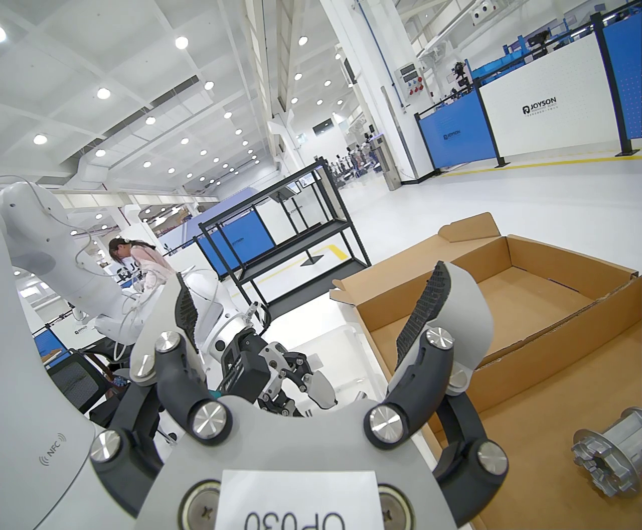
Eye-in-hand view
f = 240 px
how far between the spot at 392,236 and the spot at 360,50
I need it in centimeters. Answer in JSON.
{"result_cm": 289.5}
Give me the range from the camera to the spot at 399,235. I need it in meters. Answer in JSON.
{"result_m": 2.748}
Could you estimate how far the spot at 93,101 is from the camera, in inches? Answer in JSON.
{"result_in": 138.6}
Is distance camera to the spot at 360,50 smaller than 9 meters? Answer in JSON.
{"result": true}
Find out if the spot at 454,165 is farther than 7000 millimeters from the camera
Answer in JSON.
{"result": false}
